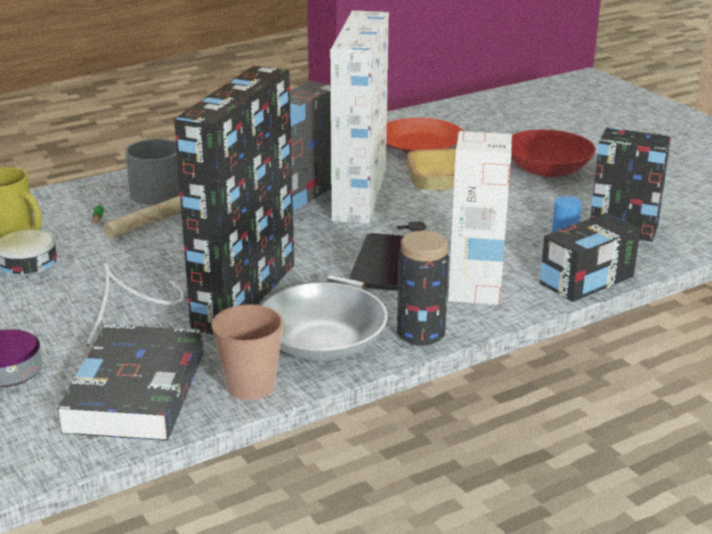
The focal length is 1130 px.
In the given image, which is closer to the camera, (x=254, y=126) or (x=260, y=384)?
(x=260, y=384)

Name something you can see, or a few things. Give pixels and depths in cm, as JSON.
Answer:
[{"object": "book", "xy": [133, 383], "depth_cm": 130.5}, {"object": "phone", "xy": [378, 262], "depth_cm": 162.4}]

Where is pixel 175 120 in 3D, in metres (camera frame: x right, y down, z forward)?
(-0.213, -0.173, 1.335)

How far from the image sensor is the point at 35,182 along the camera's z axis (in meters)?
3.535

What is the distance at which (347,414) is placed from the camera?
2459 mm

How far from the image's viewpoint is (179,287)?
1.564 meters

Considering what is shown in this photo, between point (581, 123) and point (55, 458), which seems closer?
point (55, 458)

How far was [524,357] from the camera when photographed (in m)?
2.661

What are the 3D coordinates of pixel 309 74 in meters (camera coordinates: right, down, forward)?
(-0.114, -0.471, 2.759)

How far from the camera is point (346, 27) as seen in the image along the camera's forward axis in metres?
1.725

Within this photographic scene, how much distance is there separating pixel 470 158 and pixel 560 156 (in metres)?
0.575

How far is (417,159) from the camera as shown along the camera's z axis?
195.4 centimetres

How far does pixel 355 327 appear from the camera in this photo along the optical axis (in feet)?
4.817

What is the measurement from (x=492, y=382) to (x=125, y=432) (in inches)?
56.00

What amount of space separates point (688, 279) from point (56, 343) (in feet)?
2.899

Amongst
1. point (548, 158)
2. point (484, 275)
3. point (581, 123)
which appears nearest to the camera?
point (484, 275)

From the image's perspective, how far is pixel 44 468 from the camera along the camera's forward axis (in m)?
1.222

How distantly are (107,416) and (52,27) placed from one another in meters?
3.306
